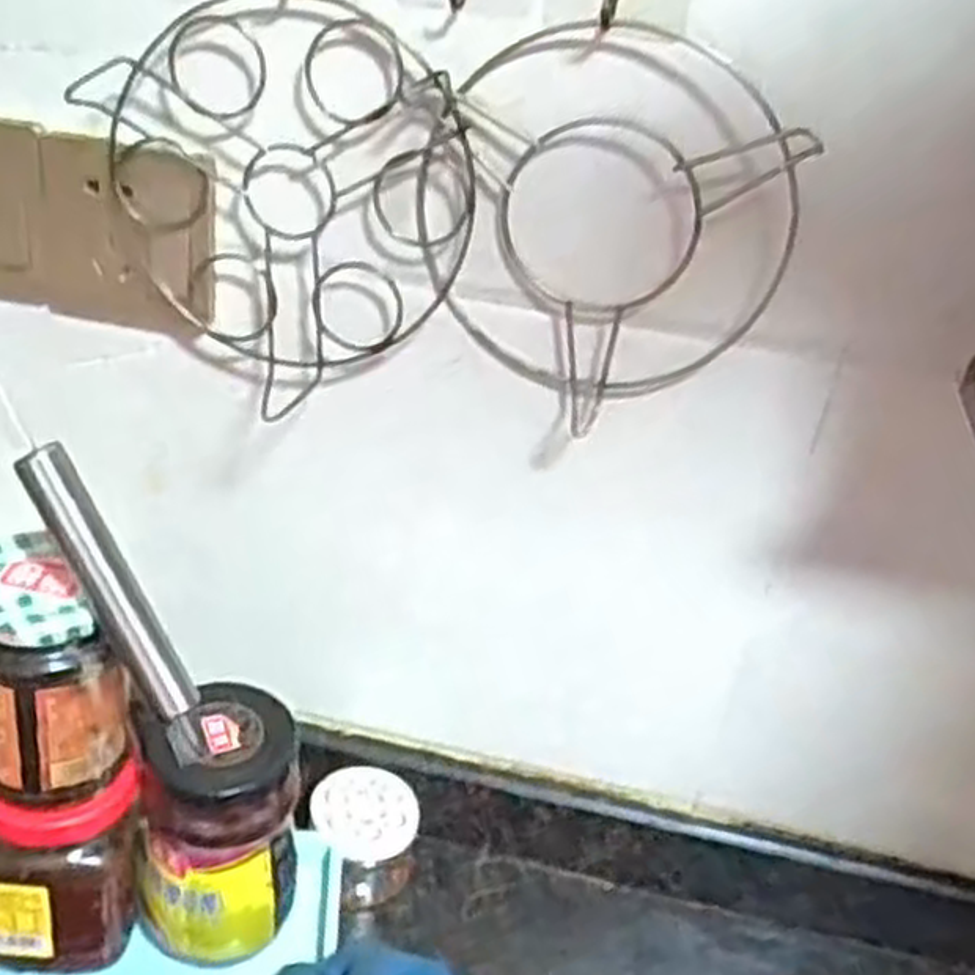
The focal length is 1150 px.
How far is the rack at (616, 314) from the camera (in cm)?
52.3
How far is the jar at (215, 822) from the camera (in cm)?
50.9
